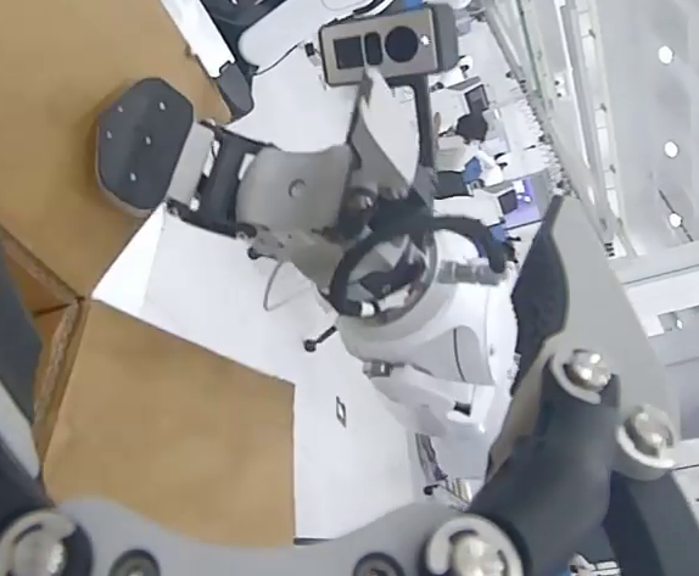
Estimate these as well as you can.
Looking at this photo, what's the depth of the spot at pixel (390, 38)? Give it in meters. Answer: about 0.274 m
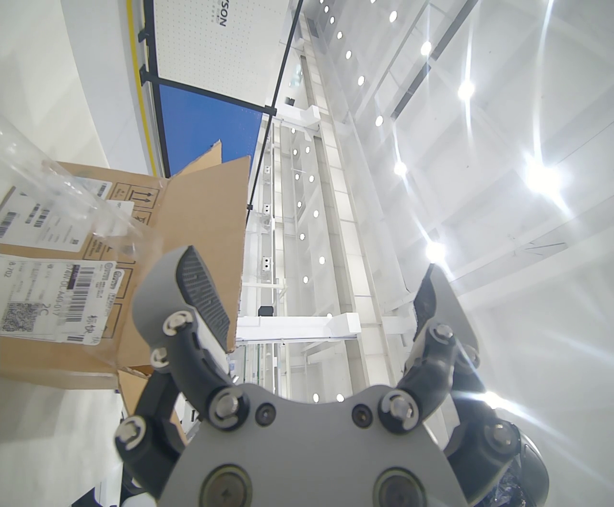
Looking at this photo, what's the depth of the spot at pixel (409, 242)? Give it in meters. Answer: about 4.664 m
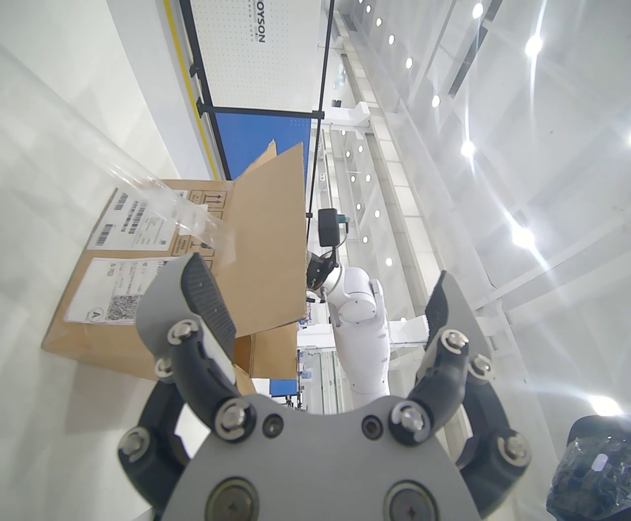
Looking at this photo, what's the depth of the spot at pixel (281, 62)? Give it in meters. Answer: about 1.873 m
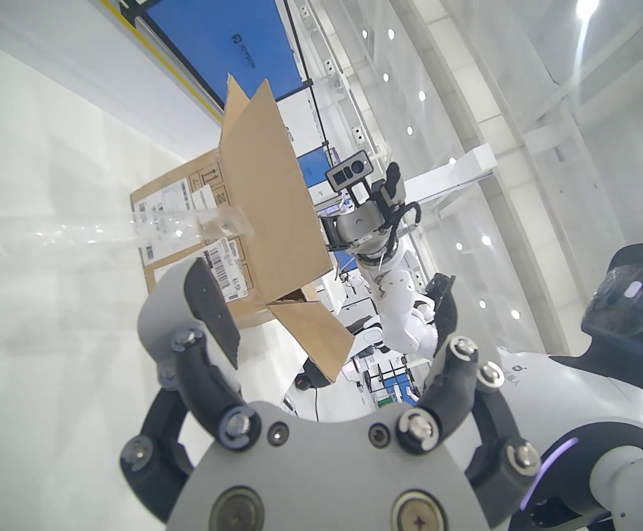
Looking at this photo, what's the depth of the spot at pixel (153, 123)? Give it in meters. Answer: about 1.509 m
